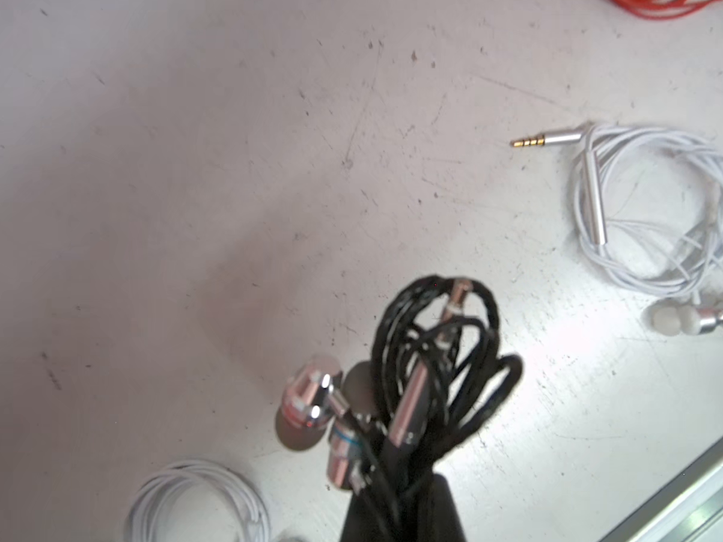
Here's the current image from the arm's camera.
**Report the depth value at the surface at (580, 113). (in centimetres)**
17.3 cm.

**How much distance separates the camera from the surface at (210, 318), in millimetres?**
197 mm.

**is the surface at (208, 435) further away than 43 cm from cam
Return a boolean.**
False

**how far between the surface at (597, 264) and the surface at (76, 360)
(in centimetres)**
24.3 cm.

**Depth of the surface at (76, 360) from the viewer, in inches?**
8.1 in.

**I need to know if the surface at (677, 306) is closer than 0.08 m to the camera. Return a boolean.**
False

